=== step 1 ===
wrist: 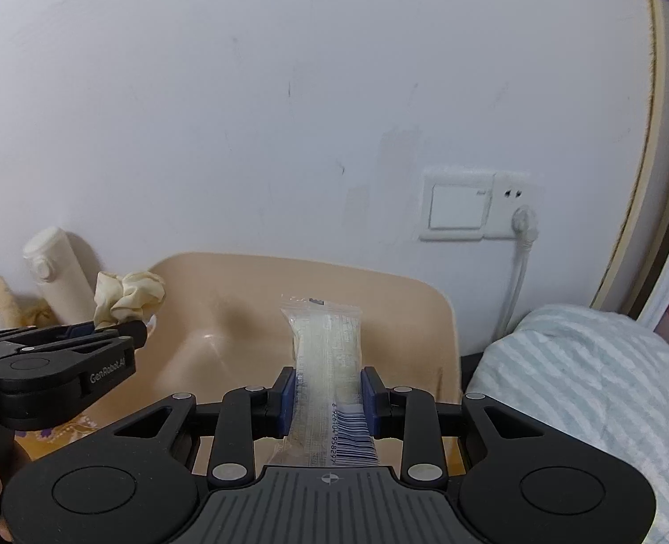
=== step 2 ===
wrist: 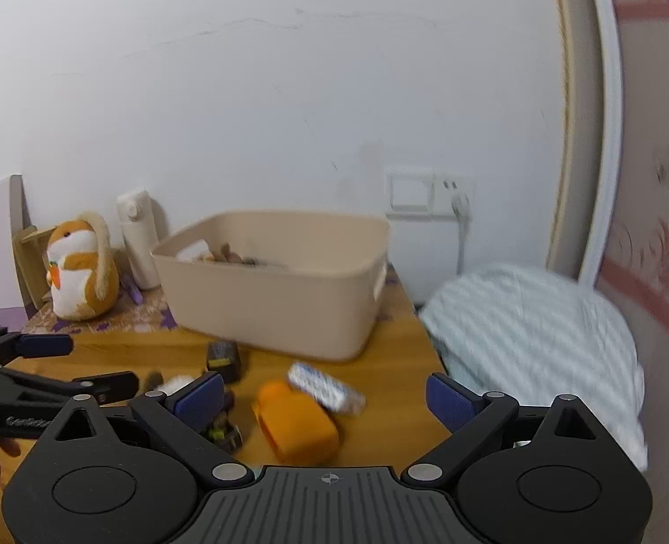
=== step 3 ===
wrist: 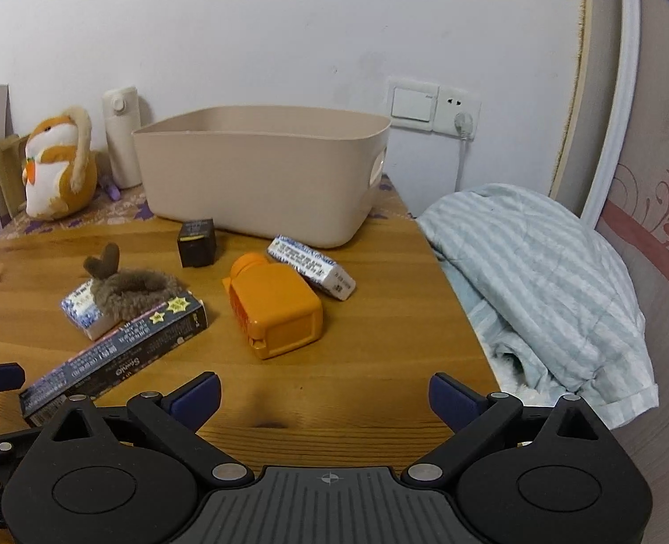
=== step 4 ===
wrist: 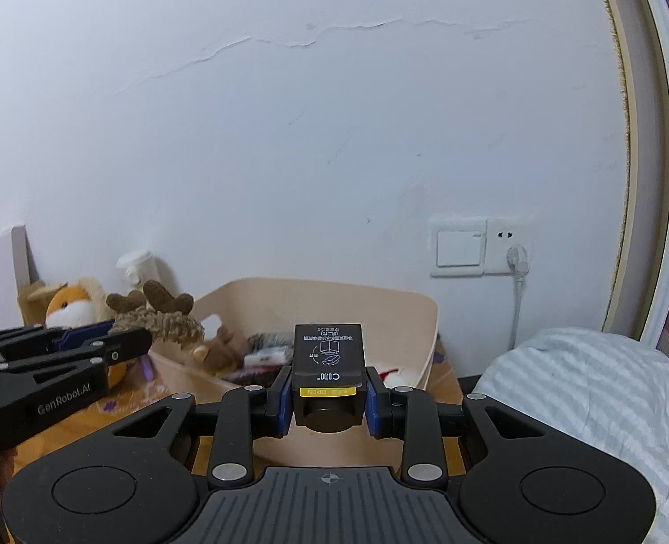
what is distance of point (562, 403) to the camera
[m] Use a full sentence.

Point (562, 403) is at a depth of 0.292 metres.

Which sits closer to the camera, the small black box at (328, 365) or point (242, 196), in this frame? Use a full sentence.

Measured from the camera, the closer of the small black box at (328, 365) and point (242, 196) is the small black box at (328, 365).

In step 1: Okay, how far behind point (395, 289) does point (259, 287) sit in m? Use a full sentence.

Behind point (395, 289), at a greater camera distance, sits point (259, 287), by 0.048 metres.

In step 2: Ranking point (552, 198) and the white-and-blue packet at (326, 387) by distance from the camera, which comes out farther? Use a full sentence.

Of point (552, 198) and the white-and-blue packet at (326, 387), the one with the larger depth is point (552, 198).

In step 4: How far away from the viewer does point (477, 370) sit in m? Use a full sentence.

From where the picture was taken, point (477, 370) is about 0.547 metres away.

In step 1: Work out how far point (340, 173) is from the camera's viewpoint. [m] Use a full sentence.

The distance from the camera to point (340, 173) comes out to 0.336 metres.

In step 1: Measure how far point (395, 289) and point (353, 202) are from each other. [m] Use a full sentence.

The vector from point (395, 289) to point (353, 202) has a length of 0.122 metres.

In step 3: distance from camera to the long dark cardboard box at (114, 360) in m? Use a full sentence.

Relative to the camera, the long dark cardboard box at (114, 360) sits at a depth of 0.180 metres.

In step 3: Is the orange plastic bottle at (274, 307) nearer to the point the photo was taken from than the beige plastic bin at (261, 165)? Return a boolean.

true

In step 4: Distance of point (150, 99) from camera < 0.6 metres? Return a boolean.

true

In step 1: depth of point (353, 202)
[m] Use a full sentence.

The camera is separated from point (353, 202) by 0.356 metres.

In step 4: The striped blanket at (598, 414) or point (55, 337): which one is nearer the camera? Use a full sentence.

When the striped blanket at (598, 414) and point (55, 337) are compared by distance to the camera, the closer is point (55, 337).

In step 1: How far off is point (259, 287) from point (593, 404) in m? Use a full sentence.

distance from point (593, 404) to point (259, 287) is roughly 0.372 metres

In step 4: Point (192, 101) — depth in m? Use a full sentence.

As far as I can tell, point (192, 101) is 0.402 metres from the camera.

